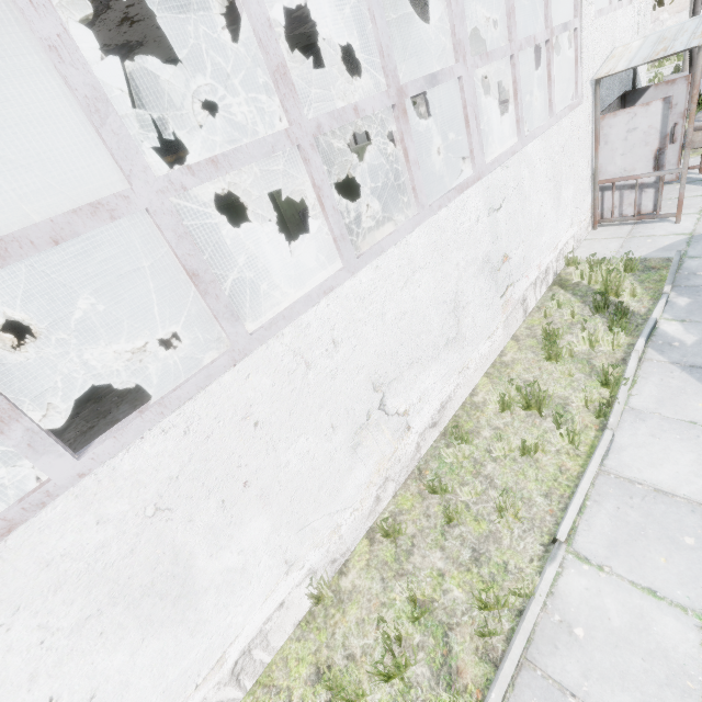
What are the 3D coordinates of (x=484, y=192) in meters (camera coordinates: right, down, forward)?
(1.79, -2.13, 4.71)

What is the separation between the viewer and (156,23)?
297 inches

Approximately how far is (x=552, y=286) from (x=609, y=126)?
3636 millimetres

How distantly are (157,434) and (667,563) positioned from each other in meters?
4.22

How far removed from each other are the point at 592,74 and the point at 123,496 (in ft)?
32.2

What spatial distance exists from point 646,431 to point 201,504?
4.59m

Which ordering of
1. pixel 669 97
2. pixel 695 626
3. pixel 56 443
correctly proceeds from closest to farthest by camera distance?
pixel 56 443, pixel 695 626, pixel 669 97

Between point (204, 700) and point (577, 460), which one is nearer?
point (204, 700)

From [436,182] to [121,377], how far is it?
13968mm

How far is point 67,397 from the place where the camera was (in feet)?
36.3

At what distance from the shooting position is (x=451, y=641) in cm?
305

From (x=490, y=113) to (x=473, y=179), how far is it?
10.1 m

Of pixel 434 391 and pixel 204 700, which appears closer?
pixel 204 700

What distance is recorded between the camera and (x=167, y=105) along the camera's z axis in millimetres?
14156

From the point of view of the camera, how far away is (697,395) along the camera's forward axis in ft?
13.4

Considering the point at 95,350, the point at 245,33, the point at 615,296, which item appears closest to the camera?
the point at 615,296

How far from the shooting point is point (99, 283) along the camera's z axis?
7.30m

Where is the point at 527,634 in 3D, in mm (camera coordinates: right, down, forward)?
(1414, 2277, 2818)

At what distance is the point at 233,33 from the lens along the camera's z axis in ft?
32.1

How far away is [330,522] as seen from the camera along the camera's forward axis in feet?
12.1

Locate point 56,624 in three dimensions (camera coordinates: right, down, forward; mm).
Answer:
(-1790, 1663, 2133)

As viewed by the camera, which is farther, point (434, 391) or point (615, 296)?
point (615, 296)

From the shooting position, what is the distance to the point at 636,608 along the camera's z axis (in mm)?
2820
